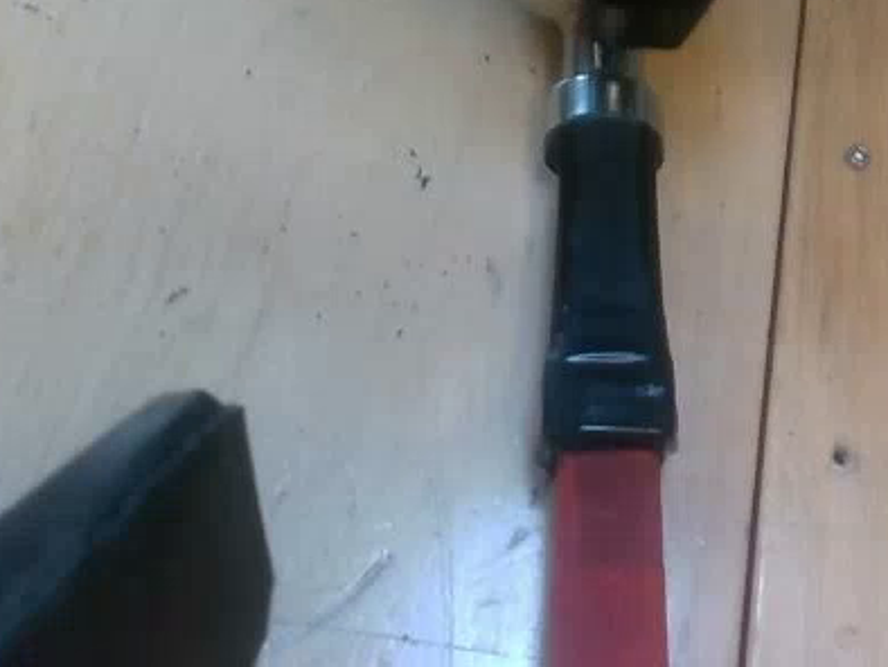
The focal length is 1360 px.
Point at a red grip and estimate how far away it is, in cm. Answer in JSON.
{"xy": [611, 577], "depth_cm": 25.2}
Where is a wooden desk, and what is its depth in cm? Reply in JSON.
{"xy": [165, 37], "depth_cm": 31.0}
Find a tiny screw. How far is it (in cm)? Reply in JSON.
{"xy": [857, 154], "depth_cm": 32.1}
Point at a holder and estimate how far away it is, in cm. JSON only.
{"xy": [611, 262], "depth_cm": 27.5}
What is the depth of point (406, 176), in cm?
30.3
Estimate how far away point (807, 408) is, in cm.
29.1
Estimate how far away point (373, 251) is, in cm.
29.4
